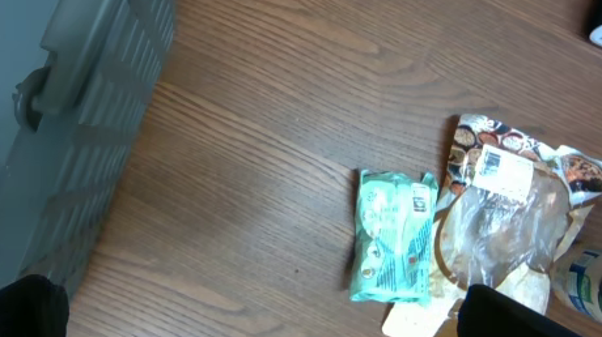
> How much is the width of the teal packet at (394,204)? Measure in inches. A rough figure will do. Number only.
3
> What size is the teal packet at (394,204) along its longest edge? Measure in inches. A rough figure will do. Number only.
5
